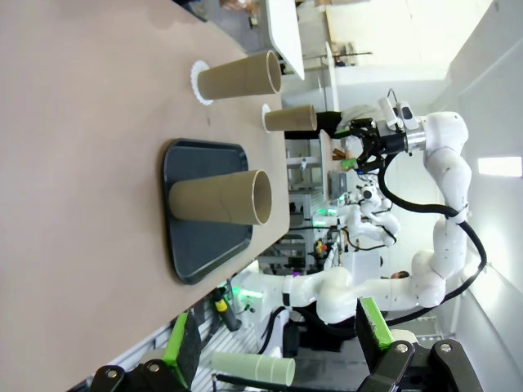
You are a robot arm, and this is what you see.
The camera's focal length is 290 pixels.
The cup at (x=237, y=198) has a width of 71mm.
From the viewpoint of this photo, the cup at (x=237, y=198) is 422mm away.
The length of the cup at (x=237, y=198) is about 172mm.
